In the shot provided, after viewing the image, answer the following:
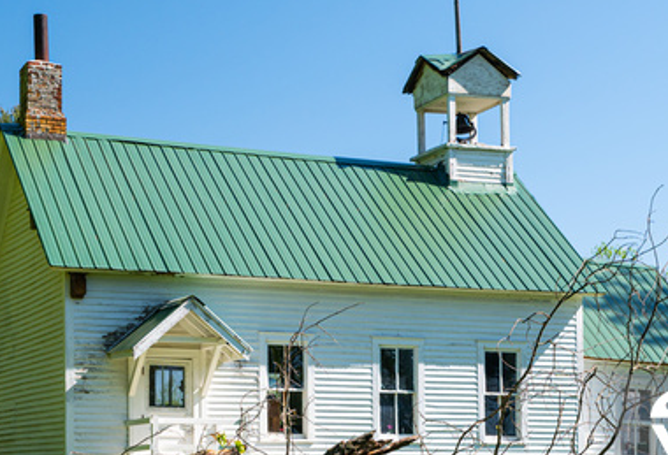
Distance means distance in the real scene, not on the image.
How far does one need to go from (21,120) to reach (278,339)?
20.4 feet

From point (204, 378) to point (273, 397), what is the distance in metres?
1.31

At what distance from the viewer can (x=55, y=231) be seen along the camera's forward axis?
18269 mm

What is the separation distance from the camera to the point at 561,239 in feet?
74.3

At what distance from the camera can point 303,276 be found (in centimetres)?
1931

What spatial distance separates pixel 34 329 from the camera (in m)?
19.9

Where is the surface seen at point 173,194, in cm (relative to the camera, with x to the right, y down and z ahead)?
(-286, -60, 2042)

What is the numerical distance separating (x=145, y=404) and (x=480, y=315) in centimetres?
633

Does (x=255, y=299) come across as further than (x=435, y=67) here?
No

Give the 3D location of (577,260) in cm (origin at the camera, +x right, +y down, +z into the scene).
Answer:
(466, 63, 2203)

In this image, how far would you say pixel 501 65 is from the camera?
23.8m

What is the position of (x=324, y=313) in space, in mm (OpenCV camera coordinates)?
(-168, 1491, 20081)

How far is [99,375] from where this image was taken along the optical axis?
59.1ft

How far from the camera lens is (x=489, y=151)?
78.2ft

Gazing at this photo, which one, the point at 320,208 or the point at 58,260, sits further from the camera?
the point at 320,208

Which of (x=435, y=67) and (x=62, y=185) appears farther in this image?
(x=435, y=67)

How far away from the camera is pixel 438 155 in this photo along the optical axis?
2399 centimetres

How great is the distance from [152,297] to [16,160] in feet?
11.6

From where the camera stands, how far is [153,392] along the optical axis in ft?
60.7

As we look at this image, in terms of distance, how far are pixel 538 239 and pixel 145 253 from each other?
26.4 feet

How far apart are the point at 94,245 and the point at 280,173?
201 inches
